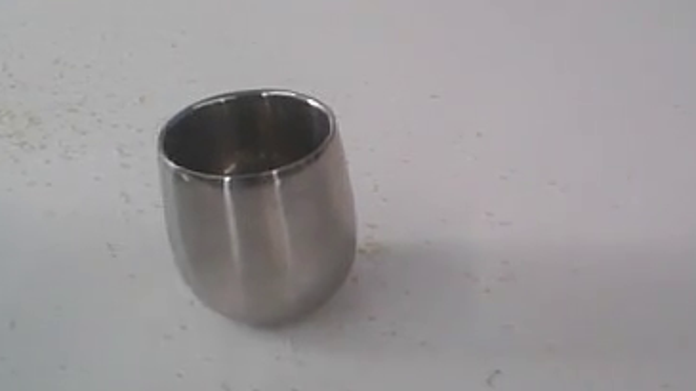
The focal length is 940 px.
(1) Determine whether the steel cup located at (256, 208) is narrower than 4.5 cm. Yes or no?
Solution: No
